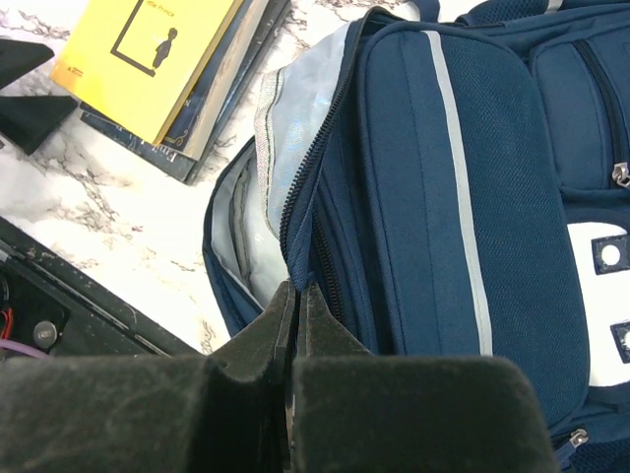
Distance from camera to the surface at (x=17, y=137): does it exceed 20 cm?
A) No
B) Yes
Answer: B)
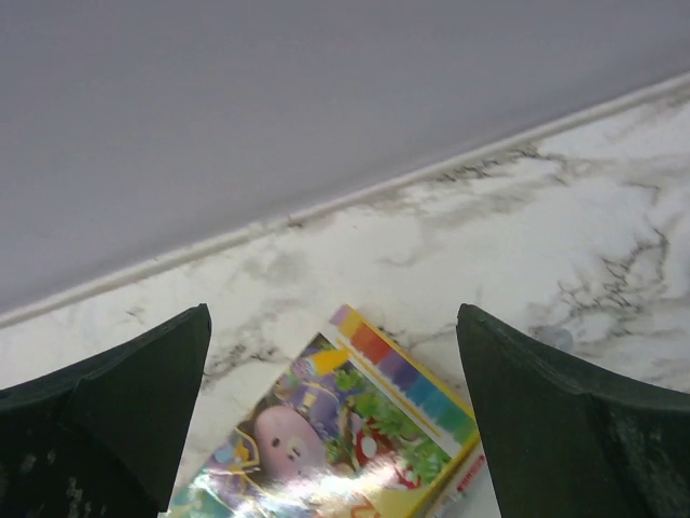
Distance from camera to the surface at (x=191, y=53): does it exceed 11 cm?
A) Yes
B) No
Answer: A)
